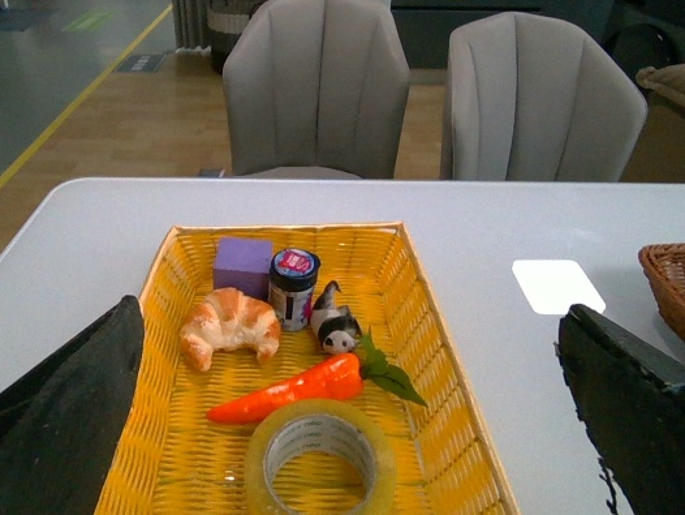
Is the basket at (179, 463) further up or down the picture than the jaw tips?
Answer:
down
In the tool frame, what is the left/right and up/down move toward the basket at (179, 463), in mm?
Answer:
105 millimetres left, then 316 millimetres down
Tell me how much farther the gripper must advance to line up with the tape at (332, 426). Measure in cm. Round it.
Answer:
about 19 centimetres
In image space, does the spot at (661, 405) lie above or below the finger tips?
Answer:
below
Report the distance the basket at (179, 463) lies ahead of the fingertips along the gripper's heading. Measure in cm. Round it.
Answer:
about 18 centimetres
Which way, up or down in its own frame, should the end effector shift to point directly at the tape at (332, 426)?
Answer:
down
